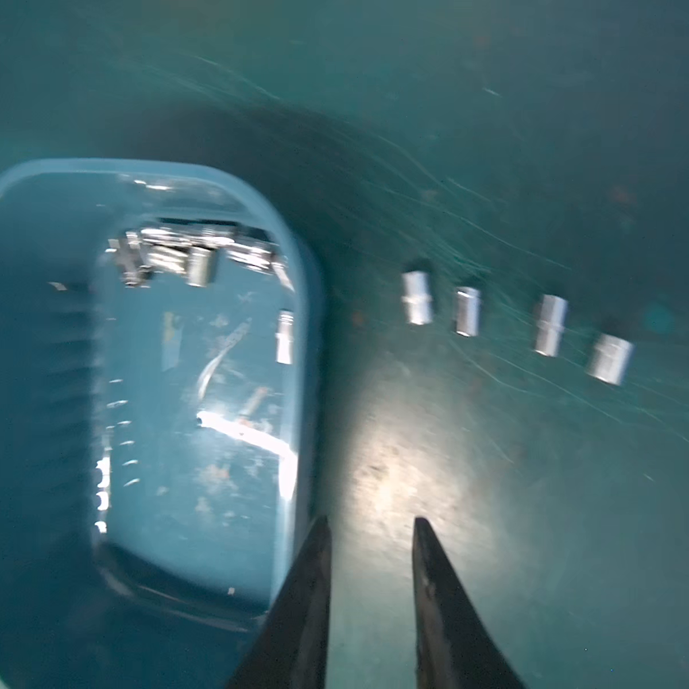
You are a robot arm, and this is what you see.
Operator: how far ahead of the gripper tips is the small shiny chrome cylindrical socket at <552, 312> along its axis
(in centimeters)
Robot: ~10.3 centimetres.
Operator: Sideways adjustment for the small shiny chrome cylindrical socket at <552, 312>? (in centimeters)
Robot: 8.8 centimetres right.
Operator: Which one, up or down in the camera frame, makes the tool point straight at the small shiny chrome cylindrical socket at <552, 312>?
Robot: Up.
